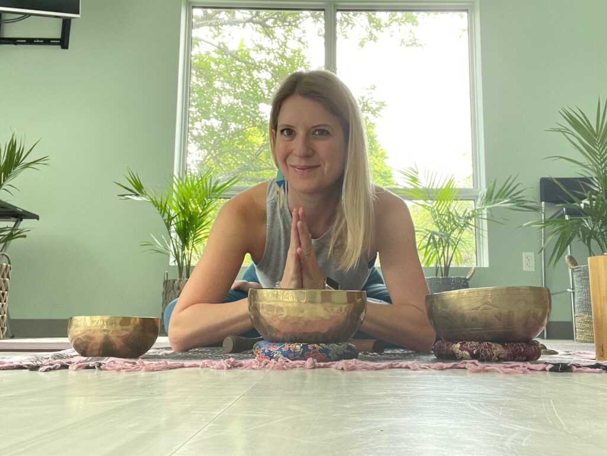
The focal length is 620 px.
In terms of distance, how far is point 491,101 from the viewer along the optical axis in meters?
4.34

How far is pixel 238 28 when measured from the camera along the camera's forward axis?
462 centimetres

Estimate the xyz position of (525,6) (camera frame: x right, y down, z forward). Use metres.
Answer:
(1.58, -1.58, 4.41)

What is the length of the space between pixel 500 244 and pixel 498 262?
0.13 metres

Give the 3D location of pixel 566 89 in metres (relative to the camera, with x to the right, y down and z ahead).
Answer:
(1.84, -0.96, 4.33)

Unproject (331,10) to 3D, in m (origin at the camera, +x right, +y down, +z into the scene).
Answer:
(0.20, -1.60, 4.57)

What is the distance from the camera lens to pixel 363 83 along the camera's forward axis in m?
4.56

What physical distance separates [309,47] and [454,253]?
188cm

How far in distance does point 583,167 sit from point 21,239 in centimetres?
383

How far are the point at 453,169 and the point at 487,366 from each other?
143 inches

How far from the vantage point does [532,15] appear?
173 inches

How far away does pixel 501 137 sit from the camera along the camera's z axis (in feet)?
14.1

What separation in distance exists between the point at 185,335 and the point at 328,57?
11.5ft

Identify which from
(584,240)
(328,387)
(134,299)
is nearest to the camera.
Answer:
(328,387)

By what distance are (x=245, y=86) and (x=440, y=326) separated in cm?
367

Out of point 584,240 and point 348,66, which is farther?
point 348,66

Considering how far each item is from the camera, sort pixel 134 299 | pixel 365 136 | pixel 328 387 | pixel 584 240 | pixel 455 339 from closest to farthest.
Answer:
pixel 328 387, pixel 455 339, pixel 365 136, pixel 584 240, pixel 134 299

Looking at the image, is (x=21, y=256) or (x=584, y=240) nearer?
(x=584, y=240)

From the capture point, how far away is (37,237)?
13.8 ft

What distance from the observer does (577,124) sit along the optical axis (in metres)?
3.14

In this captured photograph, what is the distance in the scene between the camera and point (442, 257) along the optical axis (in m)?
4.04

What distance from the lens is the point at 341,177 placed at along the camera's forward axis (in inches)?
66.5
